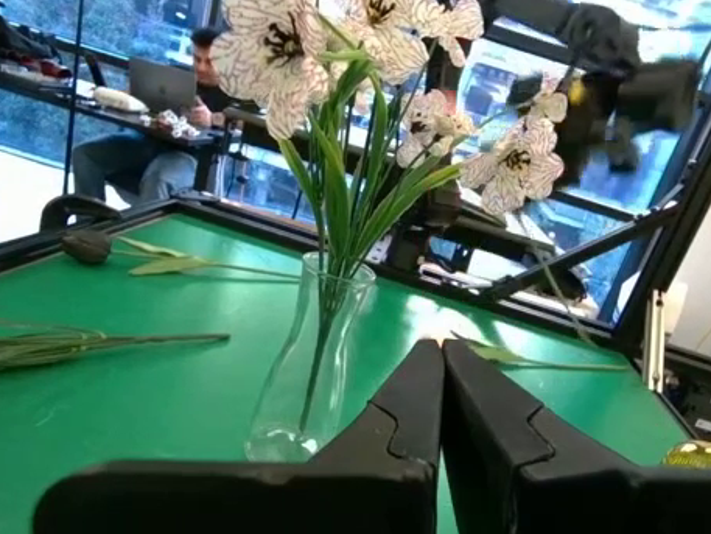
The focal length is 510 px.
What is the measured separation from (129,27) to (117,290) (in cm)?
335.7

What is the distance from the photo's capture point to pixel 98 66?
248.3cm

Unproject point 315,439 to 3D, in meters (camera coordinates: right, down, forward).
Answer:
(-0.028, 0.120, 0.351)

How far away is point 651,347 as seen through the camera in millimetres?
683

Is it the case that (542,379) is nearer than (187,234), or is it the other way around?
(542,379)

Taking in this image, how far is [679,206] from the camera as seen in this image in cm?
68.3

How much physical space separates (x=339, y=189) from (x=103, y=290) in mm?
356

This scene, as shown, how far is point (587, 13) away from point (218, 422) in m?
0.569

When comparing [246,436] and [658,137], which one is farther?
[658,137]

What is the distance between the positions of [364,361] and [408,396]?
1.528 feet

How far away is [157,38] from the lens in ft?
10.770

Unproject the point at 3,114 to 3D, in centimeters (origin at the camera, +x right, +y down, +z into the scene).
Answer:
(-223.1, -96.9, 334.2)

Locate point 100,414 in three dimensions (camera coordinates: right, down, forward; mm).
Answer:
(-177, 103, 358)

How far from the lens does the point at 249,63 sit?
22.1 centimetres

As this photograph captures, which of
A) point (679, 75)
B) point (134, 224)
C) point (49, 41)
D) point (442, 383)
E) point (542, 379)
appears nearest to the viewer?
point (442, 383)

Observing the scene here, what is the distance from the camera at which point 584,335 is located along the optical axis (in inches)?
30.40

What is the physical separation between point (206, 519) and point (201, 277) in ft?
1.994

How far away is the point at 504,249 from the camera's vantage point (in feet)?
3.689

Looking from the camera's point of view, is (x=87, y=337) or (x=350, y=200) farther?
(x=87, y=337)

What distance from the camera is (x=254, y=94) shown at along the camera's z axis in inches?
8.78

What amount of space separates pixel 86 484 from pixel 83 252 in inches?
23.26

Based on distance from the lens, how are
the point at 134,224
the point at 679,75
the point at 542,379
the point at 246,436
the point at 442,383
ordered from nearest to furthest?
the point at 442,383 < the point at 246,436 < the point at 679,75 < the point at 542,379 < the point at 134,224

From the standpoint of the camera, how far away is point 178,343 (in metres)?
0.471
